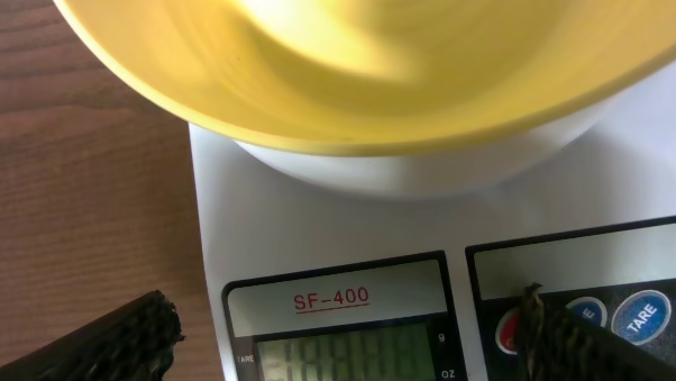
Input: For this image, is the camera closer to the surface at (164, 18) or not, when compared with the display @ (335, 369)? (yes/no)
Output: yes
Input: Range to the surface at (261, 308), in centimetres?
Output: 11 cm
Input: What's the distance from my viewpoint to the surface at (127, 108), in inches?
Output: 6 in
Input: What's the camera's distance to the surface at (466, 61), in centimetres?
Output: 8 cm
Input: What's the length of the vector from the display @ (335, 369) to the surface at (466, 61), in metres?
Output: 0.09 m
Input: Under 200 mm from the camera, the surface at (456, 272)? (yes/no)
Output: yes
